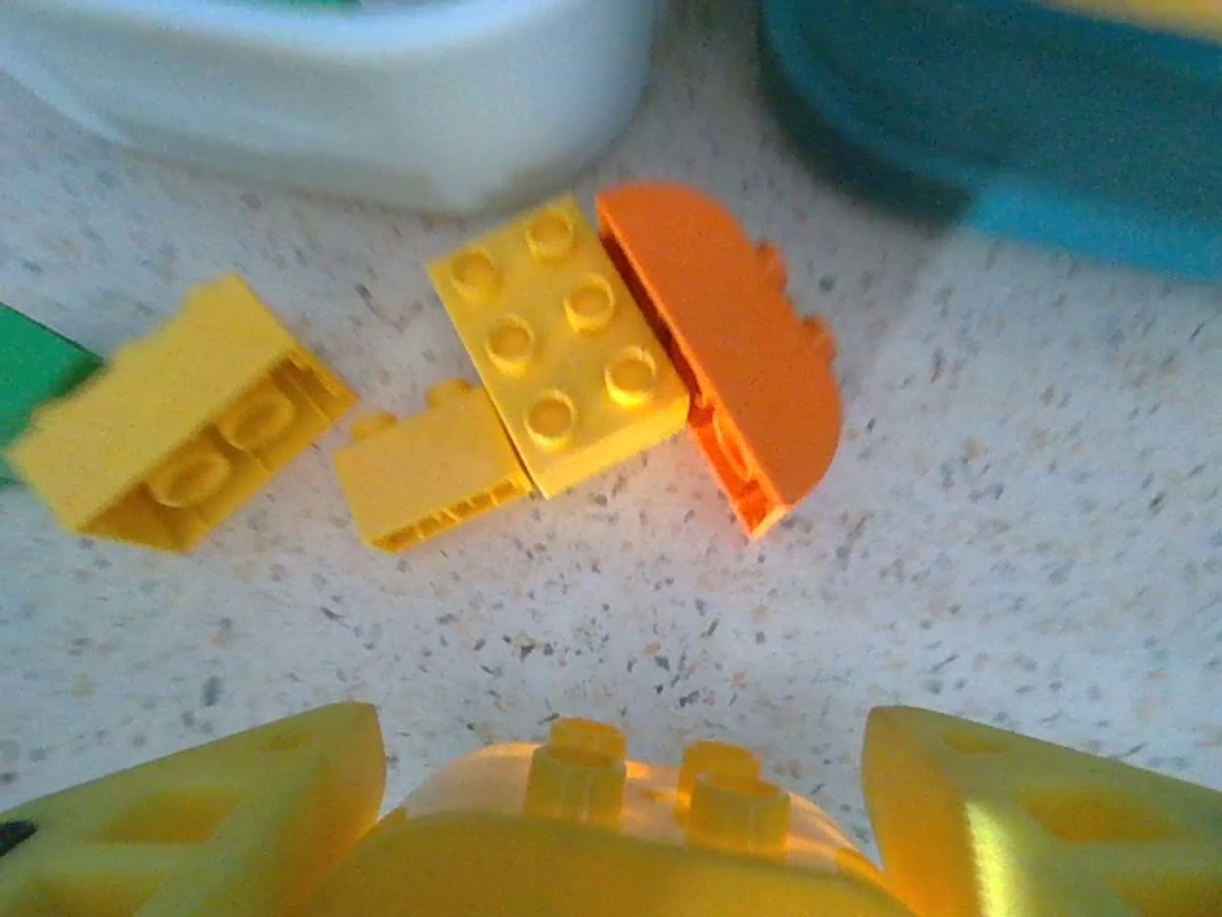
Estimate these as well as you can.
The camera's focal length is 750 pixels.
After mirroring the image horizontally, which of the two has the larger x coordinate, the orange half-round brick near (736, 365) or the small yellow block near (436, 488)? the small yellow block
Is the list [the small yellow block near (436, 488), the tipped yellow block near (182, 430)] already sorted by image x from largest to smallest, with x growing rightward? yes
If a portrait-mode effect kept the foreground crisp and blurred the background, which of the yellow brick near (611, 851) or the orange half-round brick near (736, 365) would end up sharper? the yellow brick
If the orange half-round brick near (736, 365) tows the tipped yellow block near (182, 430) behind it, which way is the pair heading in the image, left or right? right
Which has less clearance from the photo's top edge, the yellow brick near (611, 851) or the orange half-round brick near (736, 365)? the orange half-round brick
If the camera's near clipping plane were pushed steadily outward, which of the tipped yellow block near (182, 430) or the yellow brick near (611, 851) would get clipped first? the yellow brick
